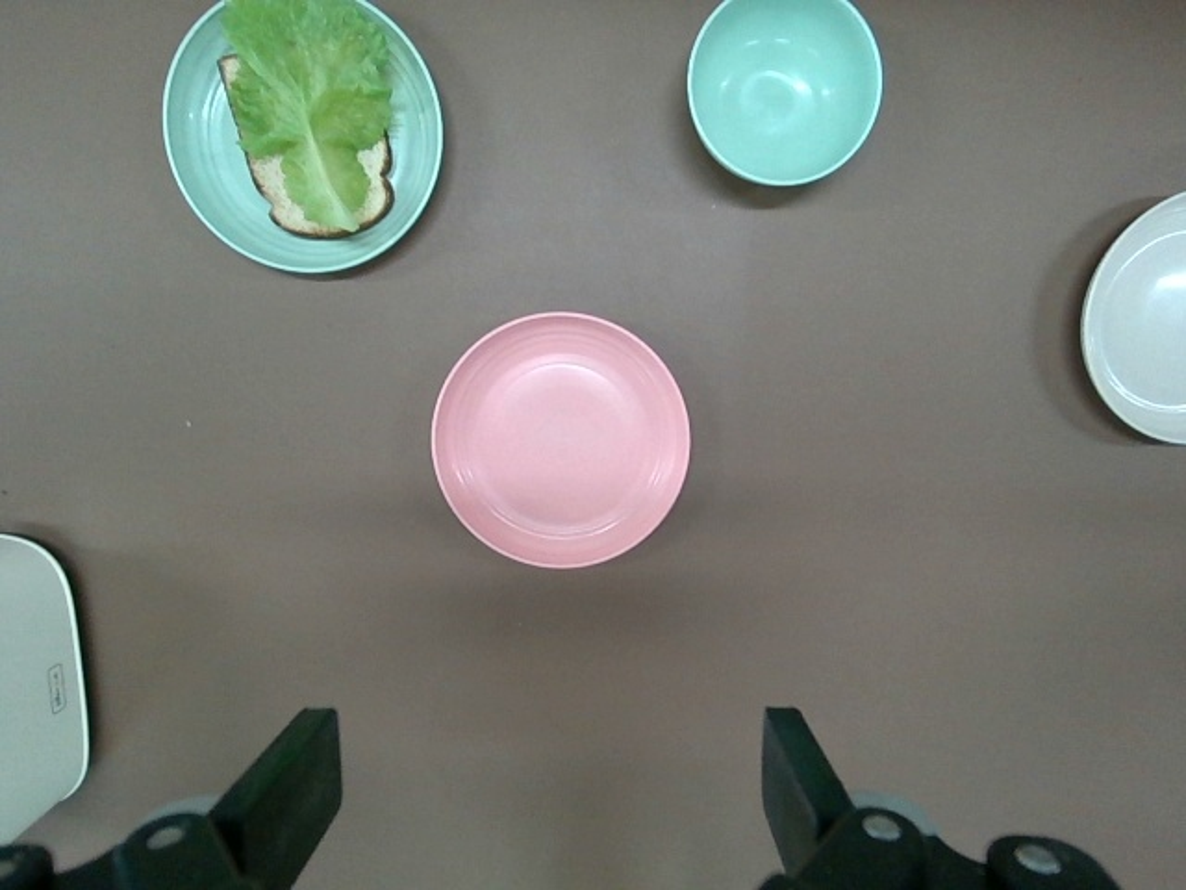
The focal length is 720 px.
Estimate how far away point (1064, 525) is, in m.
0.597
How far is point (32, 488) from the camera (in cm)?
57.6
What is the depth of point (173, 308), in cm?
55.6
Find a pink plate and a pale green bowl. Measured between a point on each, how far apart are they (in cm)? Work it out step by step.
Pink plate: pixel (562, 440), depth ≈ 57.6 cm
Pale green bowl: pixel (784, 73), depth ≈ 52.5 cm
Gap across the image ≈ 31.6 cm
Depth gap = 57.6 − 52.5 = 5.1 cm
Distance = √(gap across the image² + depth gap²) = √(31.6² + 5.1²) = 32.0 cm
